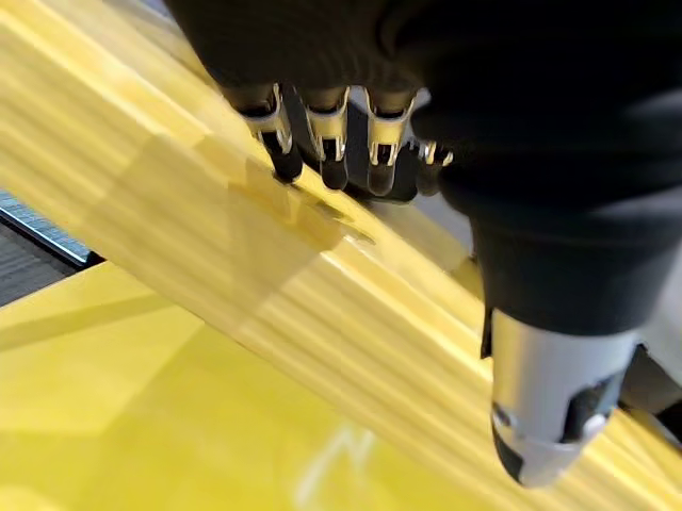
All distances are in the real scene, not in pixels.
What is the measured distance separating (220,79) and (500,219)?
76 mm

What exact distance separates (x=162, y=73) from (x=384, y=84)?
192 mm

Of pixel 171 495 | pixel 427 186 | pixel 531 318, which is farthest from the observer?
pixel 171 495

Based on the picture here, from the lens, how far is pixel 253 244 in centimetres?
12.1

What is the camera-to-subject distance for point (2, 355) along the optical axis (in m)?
0.273

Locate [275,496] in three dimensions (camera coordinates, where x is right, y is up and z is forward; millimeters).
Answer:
(-75, -230, 347)

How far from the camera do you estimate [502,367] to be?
0.245 ft

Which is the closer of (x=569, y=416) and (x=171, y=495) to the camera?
(x=569, y=416)

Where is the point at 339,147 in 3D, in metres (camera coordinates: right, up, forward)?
(-0.004, 0.058, 0.151)

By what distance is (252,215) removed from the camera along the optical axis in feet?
0.386

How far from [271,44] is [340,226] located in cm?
8.1

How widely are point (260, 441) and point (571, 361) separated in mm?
389

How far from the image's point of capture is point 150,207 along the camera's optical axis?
0.119 m

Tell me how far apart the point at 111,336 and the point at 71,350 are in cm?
3.9

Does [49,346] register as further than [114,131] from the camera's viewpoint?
Yes

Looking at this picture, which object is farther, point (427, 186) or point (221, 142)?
point (427, 186)

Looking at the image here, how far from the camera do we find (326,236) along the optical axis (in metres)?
0.130

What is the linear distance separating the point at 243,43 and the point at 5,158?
10.8cm

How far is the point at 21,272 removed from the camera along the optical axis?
2.599 ft

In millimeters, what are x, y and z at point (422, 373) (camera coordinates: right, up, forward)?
(30, -40, 134)

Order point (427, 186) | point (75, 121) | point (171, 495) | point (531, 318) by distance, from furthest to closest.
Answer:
point (171, 495), point (427, 186), point (75, 121), point (531, 318)

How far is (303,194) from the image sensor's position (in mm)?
146

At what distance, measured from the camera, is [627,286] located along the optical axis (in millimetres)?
55
